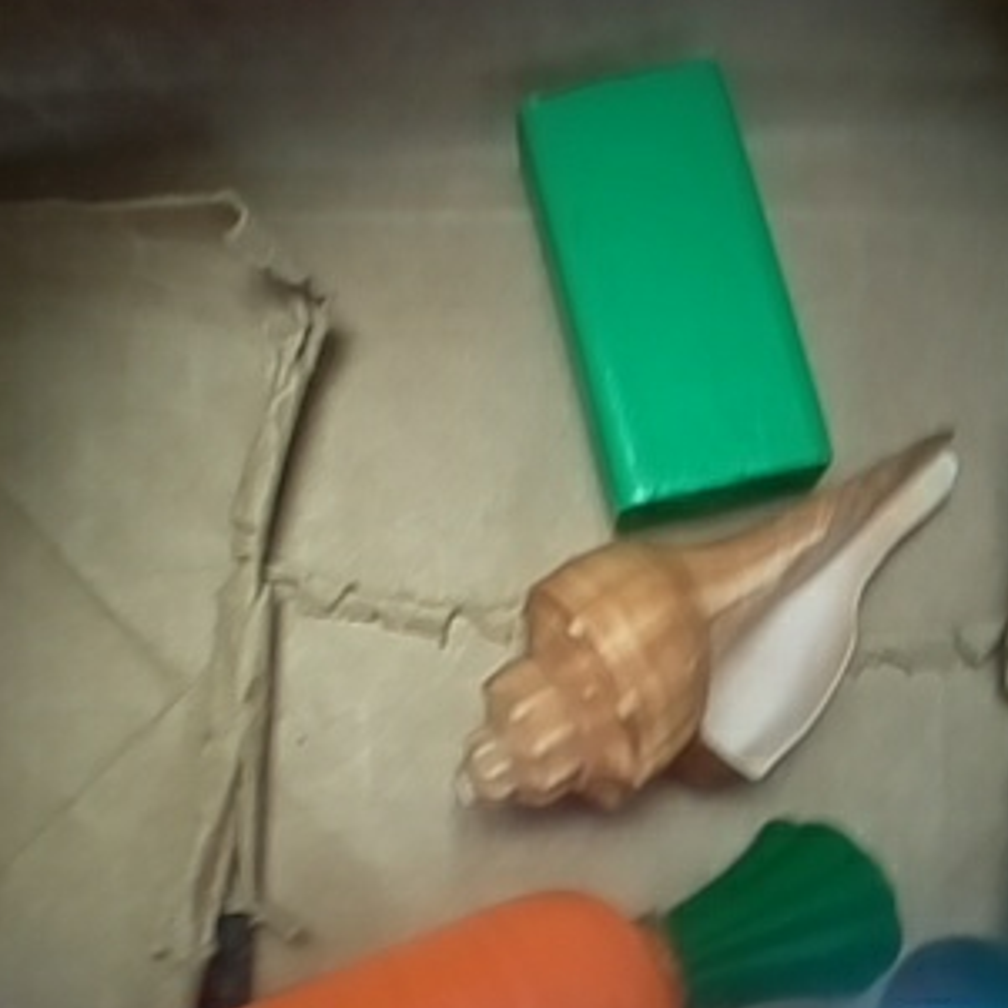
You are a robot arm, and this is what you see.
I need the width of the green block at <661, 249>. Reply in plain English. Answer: A gripper closing on the green block at <661, 249> needs an opening of about 1.2 inches.
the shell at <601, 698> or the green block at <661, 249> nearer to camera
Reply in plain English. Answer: Comparing the shell at <601, 698> and the green block at <661, 249>, the smaller distance from the camera belongs to the shell.
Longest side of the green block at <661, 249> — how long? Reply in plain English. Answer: The span of the green block at <661, 249> along its longest direction is 2.4 inches.
